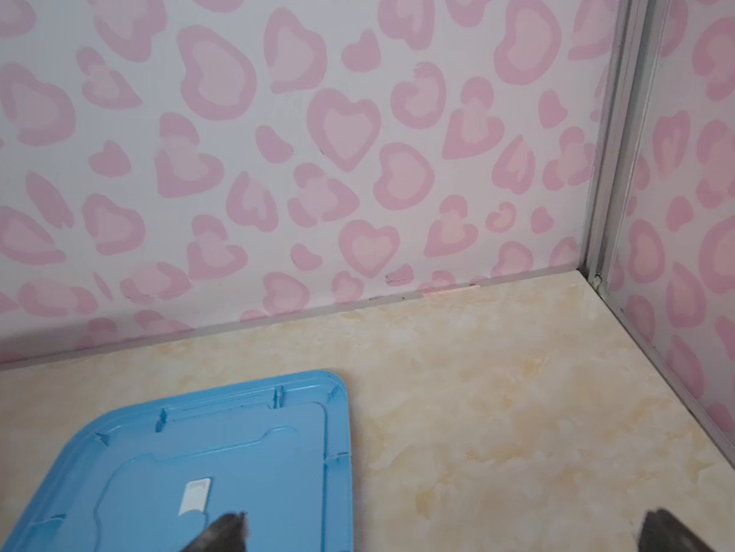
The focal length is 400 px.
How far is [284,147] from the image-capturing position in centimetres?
44.9

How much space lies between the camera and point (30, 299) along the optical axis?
0.531m

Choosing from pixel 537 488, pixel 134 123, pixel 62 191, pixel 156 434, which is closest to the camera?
pixel 537 488

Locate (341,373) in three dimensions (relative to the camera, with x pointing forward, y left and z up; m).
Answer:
(0.418, 0.023, -0.095)

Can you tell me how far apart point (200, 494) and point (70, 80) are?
357 millimetres

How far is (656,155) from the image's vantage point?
386 mm

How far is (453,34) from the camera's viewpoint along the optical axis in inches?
15.55

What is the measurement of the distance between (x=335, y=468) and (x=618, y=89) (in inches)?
17.52

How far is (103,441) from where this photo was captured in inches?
15.83

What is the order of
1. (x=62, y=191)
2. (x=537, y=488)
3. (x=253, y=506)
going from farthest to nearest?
1. (x=62, y=191)
2. (x=253, y=506)
3. (x=537, y=488)

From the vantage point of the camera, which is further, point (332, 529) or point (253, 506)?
point (253, 506)

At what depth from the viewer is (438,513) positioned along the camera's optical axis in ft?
0.933

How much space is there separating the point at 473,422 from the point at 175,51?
0.409 m

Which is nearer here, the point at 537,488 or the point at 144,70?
the point at 537,488

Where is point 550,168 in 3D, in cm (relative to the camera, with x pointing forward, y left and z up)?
(45.7, -22.0, 12.1)

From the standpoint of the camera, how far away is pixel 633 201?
43.2cm

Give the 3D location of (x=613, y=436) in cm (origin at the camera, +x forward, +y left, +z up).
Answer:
(29.7, -20.6, -12.6)

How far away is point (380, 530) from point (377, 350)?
0.180m

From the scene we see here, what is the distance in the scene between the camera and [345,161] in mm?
455

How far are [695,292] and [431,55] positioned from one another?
1.127 feet

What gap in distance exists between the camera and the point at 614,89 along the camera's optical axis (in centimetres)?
40.0
